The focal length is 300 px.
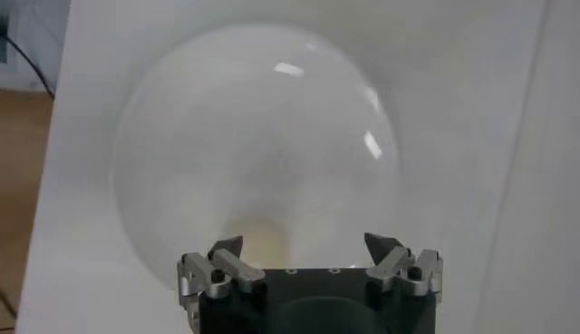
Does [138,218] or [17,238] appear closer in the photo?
[138,218]

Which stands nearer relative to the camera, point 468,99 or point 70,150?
point 70,150

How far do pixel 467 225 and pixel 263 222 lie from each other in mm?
312

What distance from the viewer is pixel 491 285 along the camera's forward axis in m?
0.469

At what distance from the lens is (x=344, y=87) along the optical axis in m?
0.350

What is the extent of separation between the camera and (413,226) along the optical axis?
16.40 inches

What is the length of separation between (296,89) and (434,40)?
208 mm

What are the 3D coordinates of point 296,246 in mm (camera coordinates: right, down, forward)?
(4, 91, 361)

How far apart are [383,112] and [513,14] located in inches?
10.57

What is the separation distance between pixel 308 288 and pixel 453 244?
0.375 m

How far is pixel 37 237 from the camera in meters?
0.288

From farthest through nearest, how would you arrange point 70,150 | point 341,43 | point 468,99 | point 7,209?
1. point 7,209
2. point 468,99
3. point 341,43
4. point 70,150

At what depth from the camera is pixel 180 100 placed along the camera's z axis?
30.5 cm

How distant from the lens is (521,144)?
0.457 metres

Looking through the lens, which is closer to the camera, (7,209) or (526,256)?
(526,256)

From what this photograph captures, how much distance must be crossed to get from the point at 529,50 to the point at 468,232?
286 mm

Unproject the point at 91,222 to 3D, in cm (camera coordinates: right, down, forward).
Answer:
(-20.4, 5.2, 30.0)

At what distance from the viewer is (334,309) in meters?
0.131

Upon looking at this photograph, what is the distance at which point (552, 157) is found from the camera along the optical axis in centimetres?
47.0

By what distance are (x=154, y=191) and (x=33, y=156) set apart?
0.885 meters

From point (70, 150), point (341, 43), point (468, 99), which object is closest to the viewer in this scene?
point (70, 150)

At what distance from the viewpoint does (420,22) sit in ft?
1.273

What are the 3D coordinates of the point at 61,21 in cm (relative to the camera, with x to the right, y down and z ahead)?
(-55.0, -35.2, 70.6)
